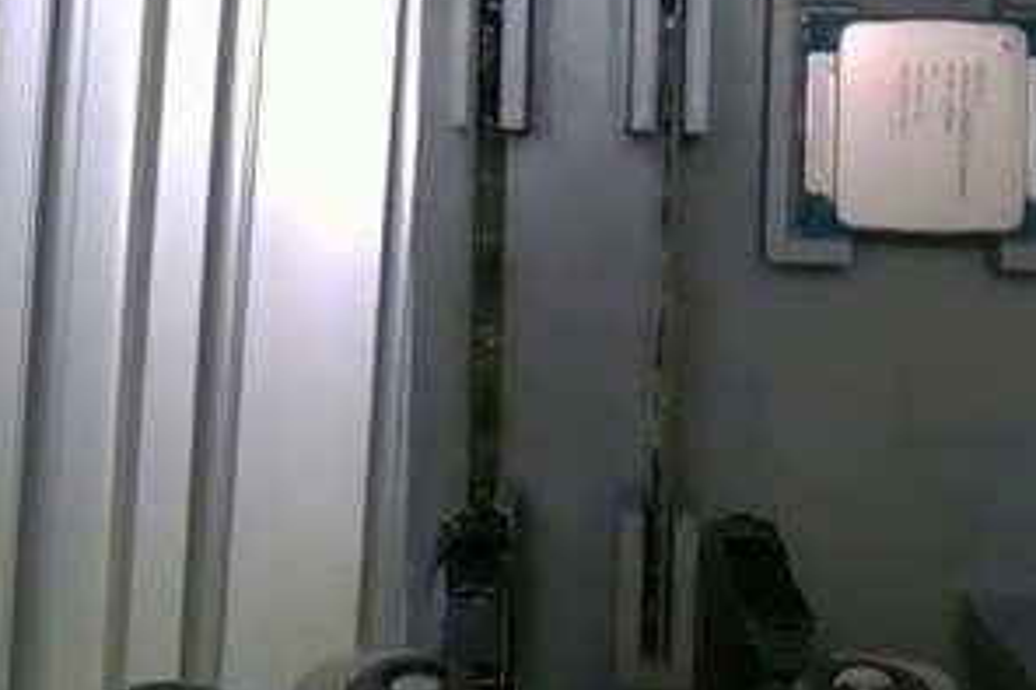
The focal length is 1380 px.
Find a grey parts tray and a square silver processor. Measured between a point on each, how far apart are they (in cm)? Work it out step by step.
Grey parts tray: pixel (957, 418), depth ≈ 28.6 cm
Square silver processor: pixel (932, 89), depth ≈ 27.4 cm
Offset across the image ≈ 6.8 cm
Depth offset = 28.6 − 27.4 = 1.2 cm
Total distance = √(offset across the image² + depth offset²) = √(6.8² + 1.2²) = 6.9 cm
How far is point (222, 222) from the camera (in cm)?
30.6
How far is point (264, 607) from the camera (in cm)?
30.3
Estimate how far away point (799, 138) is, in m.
0.28
